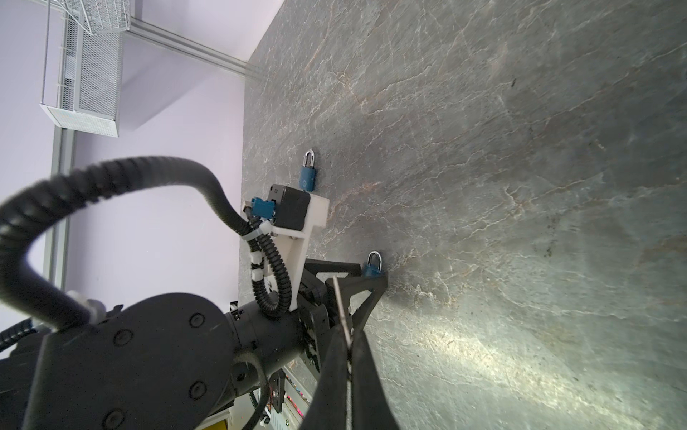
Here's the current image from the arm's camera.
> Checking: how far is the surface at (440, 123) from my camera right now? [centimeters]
22.2 centimeters
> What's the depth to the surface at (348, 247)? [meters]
0.319 meters
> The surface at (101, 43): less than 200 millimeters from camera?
no
